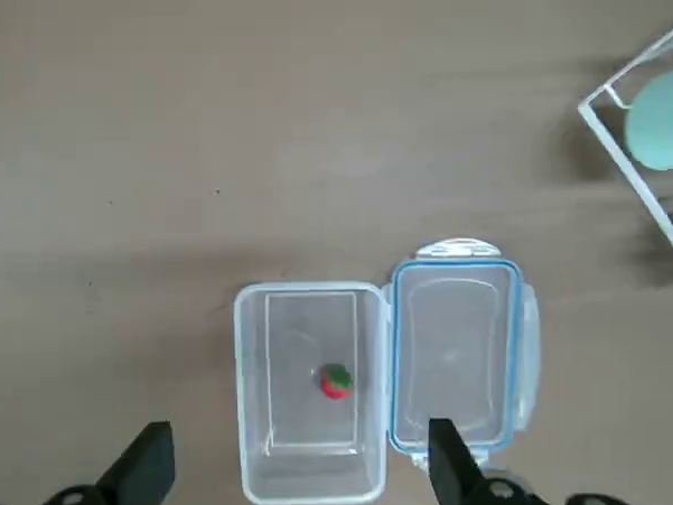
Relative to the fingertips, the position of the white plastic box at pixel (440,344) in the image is higher.
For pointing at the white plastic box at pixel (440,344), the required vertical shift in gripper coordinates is down.
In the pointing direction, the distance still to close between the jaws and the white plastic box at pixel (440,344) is 28.2cm.
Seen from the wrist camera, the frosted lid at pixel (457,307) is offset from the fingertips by 13.7cm right.
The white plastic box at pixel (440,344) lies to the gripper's right.
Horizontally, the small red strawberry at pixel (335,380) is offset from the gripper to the right.
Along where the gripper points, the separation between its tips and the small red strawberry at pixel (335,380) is 26.6cm.
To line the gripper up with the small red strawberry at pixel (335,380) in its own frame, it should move 1.4cm right and 8.5cm down.
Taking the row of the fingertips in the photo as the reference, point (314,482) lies below it.
